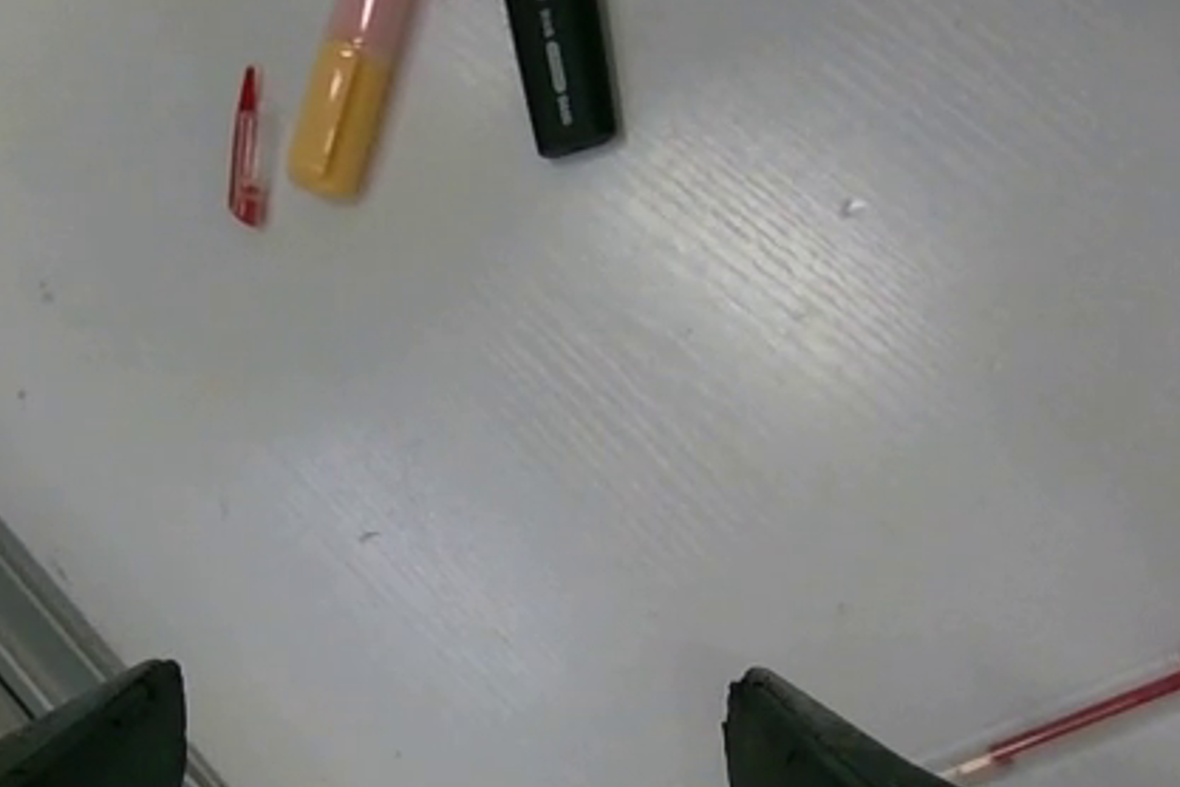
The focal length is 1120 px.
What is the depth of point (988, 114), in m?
0.279
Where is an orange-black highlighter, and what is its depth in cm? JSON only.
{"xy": [578, 117], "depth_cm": 31.2}
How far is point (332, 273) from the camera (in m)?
0.362
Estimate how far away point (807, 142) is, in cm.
29.8
